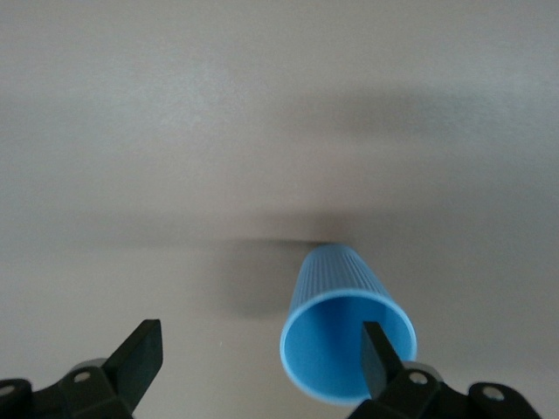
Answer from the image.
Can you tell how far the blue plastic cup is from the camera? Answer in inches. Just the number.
7.0
